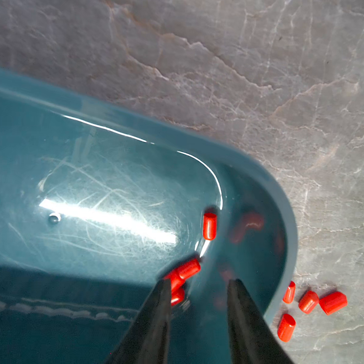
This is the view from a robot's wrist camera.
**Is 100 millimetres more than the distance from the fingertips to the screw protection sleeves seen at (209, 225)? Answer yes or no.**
Yes.

